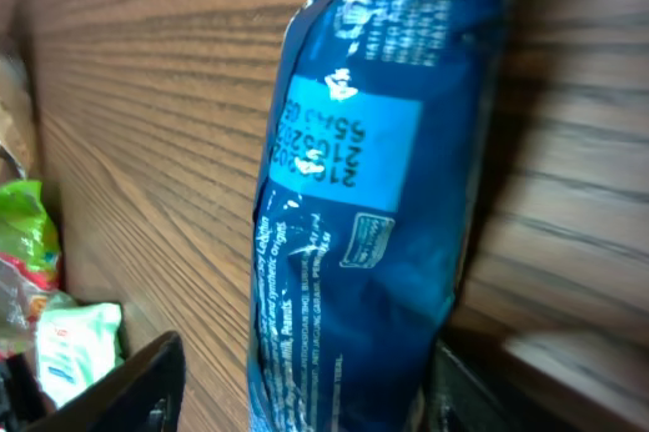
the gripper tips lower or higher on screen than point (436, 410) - Higher.
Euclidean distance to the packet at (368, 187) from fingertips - 1.9 inches.
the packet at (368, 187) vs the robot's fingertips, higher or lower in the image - Higher.
